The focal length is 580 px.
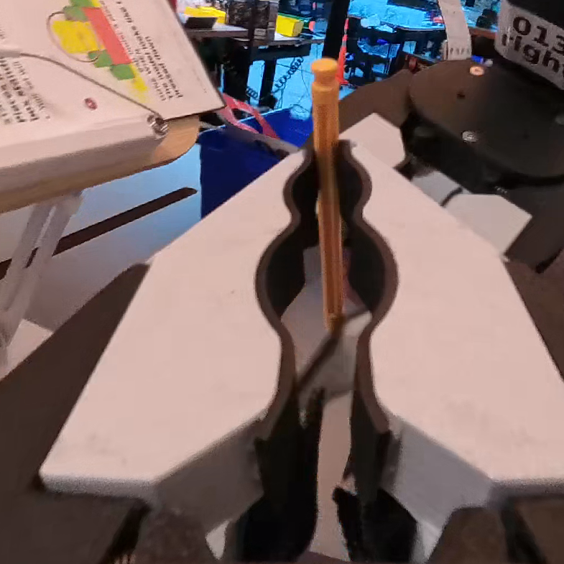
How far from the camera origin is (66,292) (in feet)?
1.544

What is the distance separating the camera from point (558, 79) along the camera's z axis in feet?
0.680

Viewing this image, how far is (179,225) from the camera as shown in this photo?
60.6 cm

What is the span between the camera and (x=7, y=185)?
0.237 metres

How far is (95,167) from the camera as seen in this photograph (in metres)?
0.277
